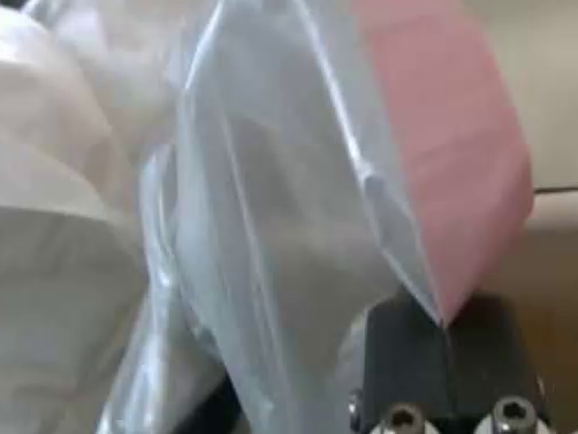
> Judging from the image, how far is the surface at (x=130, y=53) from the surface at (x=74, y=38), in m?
0.044 m
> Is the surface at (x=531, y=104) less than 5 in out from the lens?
No
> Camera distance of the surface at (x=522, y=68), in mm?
321 mm
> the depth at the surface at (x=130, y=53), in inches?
20.5 in
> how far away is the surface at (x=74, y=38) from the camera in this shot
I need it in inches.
19.7 in
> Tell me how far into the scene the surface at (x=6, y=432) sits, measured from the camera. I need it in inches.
16.0 in
